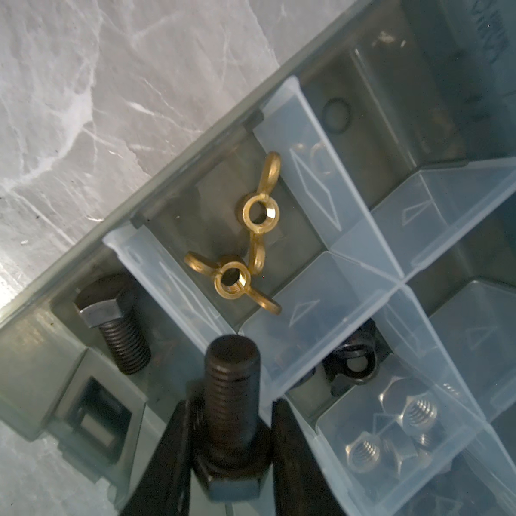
Question: In a list sorted by increasing x-coordinate, would an object exactly at the image centre come after or before the black hex-head bolt near (105, 302)?
Answer: after

Question: Suppose the lens faces north horizontally: is the black hex-head bolt near (105, 302) more to the west or east of the image centre?
Answer: west

Question: If the camera's view of one object were obstructed by the other after lining them up, which would be doing the obstructing, the black screw near (231, 357) or the black hex-head bolt near (105, 302)?
Answer: the black screw

Question: Using a camera frame where z increases straight out from the lens, is the z value of the black screw near (231, 357) larger than that of the black hex-head bolt near (105, 302)?
Answer: no

